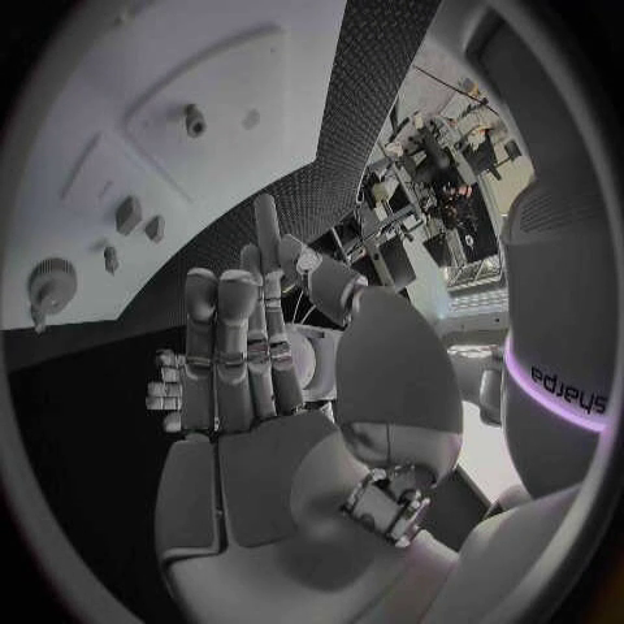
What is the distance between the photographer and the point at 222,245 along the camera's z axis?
28.0 cm

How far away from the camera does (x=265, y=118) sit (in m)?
0.118

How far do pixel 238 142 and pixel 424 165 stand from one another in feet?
8.249

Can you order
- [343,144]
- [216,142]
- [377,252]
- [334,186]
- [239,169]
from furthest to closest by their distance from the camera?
[377,252], [334,186], [343,144], [239,169], [216,142]

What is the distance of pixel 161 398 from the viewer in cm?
16.9

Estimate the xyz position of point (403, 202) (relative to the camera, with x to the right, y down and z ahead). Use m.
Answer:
(0.770, -0.703, 1.169)

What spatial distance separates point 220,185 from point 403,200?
4.748 ft

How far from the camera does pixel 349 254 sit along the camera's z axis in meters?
1.191

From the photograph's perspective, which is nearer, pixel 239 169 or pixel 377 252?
pixel 239 169

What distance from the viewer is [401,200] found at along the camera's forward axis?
1.192 meters

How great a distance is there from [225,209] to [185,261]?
0.350 ft

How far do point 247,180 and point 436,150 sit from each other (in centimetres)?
238.3

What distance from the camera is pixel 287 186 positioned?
24.7 centimetres

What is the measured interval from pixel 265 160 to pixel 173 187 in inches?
4.08

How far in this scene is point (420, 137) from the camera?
1.503 m

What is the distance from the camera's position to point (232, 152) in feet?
0.425

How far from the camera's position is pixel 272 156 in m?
0.169

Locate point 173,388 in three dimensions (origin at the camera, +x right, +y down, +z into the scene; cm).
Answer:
(-18.9, 8.7, 19.1)

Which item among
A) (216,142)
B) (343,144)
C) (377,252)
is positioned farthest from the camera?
(377,252)

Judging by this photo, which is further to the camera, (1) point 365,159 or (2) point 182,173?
(1) point 365,159

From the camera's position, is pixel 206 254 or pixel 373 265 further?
pixel 373 265

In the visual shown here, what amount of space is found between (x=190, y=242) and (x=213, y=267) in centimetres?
12.3

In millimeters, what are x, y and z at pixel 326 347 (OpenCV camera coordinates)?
(35, 53, 311)
